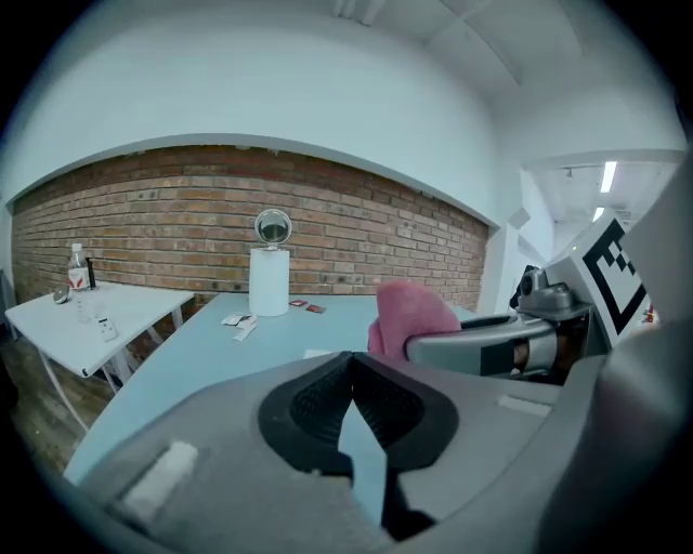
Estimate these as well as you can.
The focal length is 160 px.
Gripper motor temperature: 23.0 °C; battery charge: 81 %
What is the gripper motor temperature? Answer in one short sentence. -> The gripper motor temperature is 23.0 °C.
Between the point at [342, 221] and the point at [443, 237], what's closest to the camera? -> point at [342, 221]
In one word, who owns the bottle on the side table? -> Unknown
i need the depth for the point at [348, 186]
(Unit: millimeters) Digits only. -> 774
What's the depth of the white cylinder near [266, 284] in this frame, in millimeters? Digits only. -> 476
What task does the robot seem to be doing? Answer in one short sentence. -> It seems to be handling a pink cloth-like item with another gripper at a table.
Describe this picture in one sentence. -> A wide-angle view from a gripper shows a light blue table with a white cylinder and a few small items on it, a second gripper by something soft and pink, and a brick wall behind.
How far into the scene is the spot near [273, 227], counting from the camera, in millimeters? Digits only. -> 552
